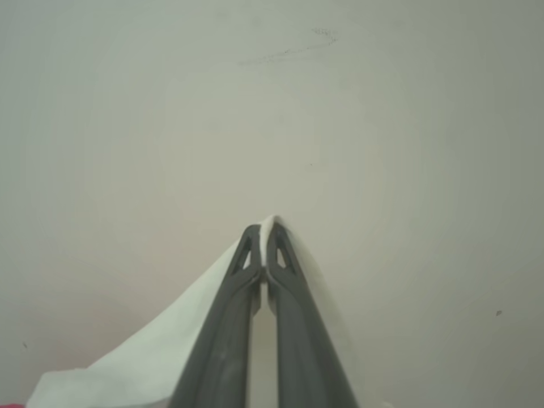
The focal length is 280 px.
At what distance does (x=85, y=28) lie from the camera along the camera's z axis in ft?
1.180

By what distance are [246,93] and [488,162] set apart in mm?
286

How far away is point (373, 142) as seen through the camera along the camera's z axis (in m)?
0.325

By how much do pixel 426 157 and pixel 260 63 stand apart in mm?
219

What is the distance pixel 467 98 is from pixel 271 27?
0.749ft

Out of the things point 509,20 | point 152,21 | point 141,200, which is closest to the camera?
point 509,20

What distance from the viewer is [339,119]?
1.076 ft

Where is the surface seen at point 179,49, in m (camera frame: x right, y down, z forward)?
(-0.111, -0.185, 0.346)

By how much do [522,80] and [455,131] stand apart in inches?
3.05

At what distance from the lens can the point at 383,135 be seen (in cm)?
32.1

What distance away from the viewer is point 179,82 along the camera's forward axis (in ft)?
1.158

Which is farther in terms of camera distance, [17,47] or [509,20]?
[17,47]

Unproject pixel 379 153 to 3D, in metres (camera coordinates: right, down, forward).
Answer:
(0.127, -0.059, 0.326)

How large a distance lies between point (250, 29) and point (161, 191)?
0.230 metres

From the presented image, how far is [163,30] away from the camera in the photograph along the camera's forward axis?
34.5 centimetres

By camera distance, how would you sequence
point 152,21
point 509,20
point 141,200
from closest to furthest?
point 509,20, point 152,21, point 141,200

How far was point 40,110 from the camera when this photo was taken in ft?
1.273

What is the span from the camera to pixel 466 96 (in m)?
0.295

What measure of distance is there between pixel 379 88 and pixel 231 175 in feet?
0.659

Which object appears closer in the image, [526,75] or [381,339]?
[526,75]

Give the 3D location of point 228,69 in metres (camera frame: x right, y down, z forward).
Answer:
(-0.051, -0.158, 0.341)

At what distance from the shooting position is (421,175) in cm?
32.3

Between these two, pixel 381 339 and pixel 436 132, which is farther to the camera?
pixel 381 339
